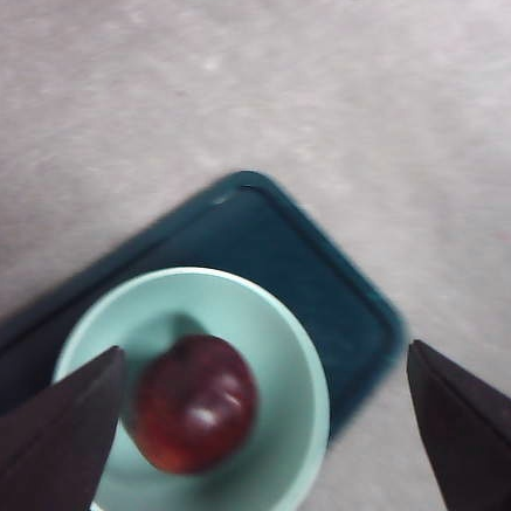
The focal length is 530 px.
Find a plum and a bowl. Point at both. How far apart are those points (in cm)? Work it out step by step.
Plum: at (197, 404), depth ~ 25.1 cm
Bowl: at (288, 346), depth ~ 27.6 cm
Difference in the image plane ~ 4.9 cm
Depth difference = 27.6 - 25.1 = 2.5 cm
Straight-line distance = sqrt(difference in the image plane**2 + depth difference**2) = sqrt(4.9**2 + 2.5**2) = 5.5 cm
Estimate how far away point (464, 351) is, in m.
0.36
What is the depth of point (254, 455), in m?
0.27
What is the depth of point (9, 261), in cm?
29.4
